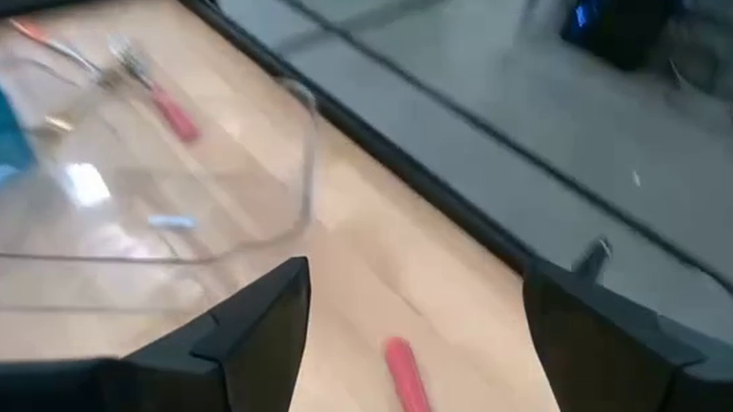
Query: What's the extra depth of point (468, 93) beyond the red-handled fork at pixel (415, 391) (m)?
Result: ~1.84 m
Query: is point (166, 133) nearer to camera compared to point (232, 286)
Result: nope
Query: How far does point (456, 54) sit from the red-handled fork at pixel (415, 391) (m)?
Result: ~2.34 m
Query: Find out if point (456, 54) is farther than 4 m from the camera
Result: nope
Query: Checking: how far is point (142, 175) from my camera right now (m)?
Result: ~0.42 m
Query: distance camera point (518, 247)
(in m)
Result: ~0.40 m
